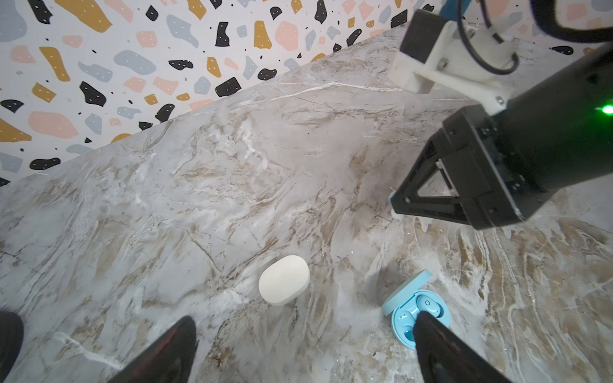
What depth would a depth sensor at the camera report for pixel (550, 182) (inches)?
4.7 inches.

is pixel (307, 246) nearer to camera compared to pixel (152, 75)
Yes.

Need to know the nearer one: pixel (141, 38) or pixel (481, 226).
Pixel (481, 226).

